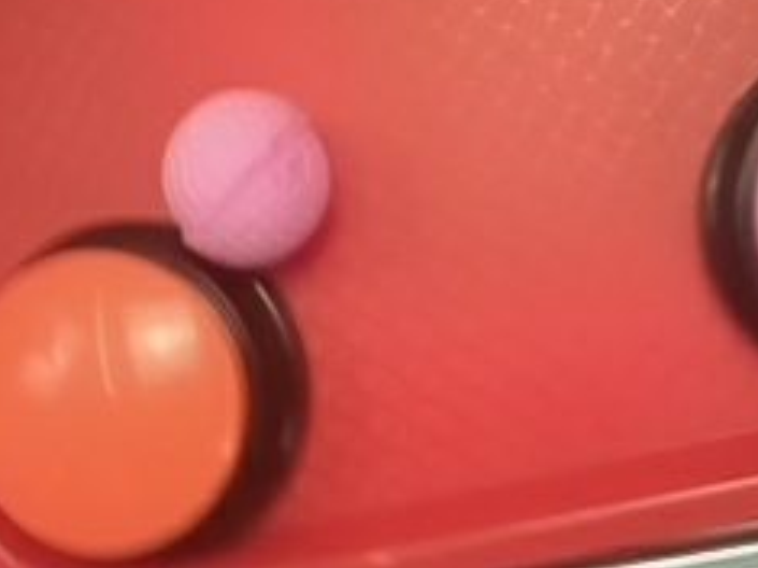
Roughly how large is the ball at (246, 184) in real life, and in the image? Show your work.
True span ≈ 4.1 cm
Endpoints: (246, 88), (246, 269)
Apparent span = 269 - 88 = 181 px
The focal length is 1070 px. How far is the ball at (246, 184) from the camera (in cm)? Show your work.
Distance from the camera = focal length * true span / apparent span = 1070 * 4.1 / 181 = 24.2 cm
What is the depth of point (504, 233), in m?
0.266
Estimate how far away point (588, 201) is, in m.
0.265
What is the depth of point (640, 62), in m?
0.266
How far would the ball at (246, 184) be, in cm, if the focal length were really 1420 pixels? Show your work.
Distance from the camera = focal length * true span / apparent span = 1420 * 4.1 / 181 = 32.2 cm
